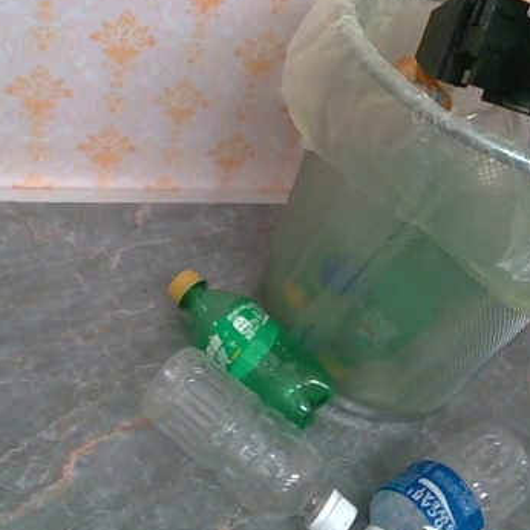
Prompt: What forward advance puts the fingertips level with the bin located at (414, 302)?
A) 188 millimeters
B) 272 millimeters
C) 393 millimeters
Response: B)

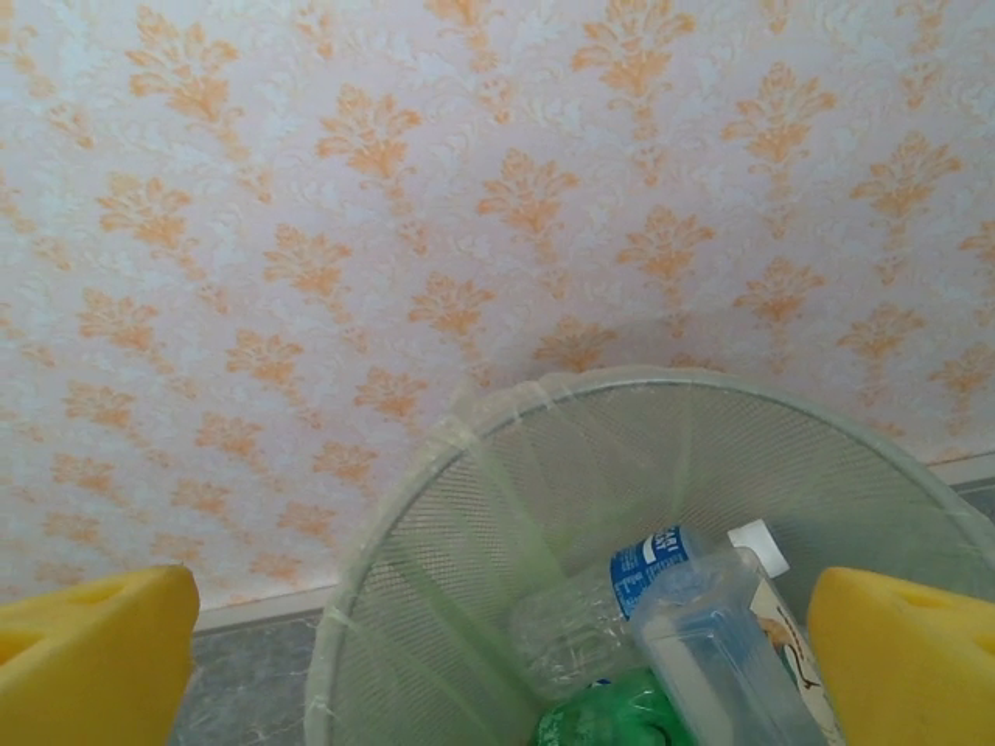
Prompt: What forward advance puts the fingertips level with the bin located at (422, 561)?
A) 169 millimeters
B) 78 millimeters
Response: A)

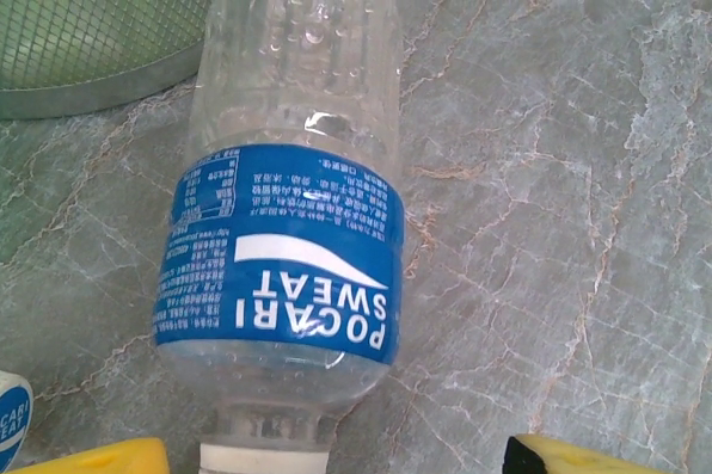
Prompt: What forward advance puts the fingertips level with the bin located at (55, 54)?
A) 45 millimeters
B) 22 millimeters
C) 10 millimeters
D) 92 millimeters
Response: D)

